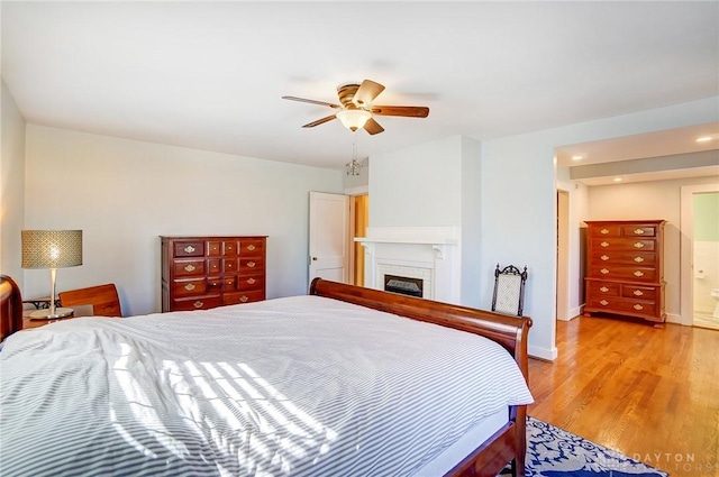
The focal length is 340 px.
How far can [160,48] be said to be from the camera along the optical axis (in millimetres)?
2025

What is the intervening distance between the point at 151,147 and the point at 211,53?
265cm

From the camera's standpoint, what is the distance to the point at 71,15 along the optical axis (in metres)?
1.74

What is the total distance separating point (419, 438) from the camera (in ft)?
3.95

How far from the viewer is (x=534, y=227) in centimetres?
374

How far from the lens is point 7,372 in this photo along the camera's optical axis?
1.22 meters

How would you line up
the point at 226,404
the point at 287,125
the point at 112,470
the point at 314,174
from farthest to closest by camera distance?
the point at 314,174 > the point at 287,125 > the point at 226,404 > the point at 112,470

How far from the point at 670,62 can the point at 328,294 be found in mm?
2907

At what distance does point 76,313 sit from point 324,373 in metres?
3.27

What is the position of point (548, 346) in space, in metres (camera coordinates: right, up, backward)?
(2.04, -1.16, -3.67)

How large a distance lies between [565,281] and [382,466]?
5.19m

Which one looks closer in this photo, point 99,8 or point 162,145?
point 99,8

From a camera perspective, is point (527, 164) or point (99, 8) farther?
point (527, 164)

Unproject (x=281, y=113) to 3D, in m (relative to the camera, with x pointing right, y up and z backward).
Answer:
(-0.72, 1.15, -3.14)

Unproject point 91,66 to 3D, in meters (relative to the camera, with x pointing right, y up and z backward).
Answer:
(-1.77, 1.14, -2.25)

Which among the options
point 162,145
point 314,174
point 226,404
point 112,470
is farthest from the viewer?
point 314,174

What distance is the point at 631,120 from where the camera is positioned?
10.2 feet

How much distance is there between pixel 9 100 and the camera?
267 cm

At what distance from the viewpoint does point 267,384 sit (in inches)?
48.2

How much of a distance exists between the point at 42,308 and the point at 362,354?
11.1ft

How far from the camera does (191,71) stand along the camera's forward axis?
231 cm

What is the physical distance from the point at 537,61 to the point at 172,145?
4.07 m

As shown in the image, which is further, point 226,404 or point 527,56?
point 527,56
